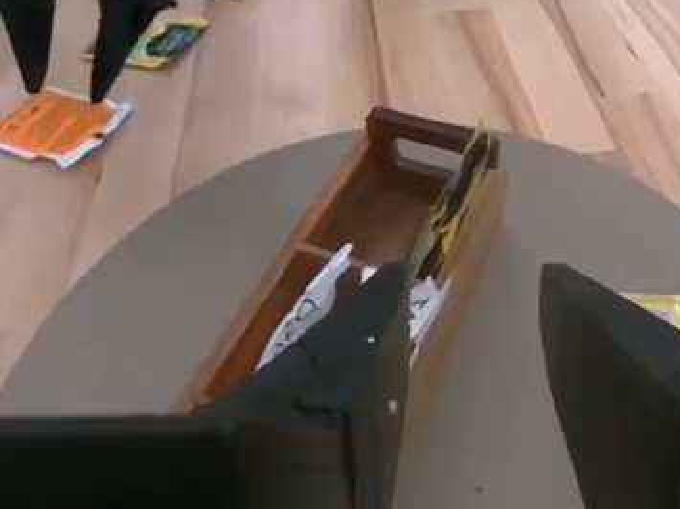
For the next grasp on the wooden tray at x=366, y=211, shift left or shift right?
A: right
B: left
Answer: B
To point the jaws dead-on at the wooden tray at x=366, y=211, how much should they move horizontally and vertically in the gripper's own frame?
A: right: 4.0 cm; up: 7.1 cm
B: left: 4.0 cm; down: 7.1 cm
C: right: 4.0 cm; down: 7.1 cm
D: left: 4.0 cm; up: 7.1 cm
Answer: B
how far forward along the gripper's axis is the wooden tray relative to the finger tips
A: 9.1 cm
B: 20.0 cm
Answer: B
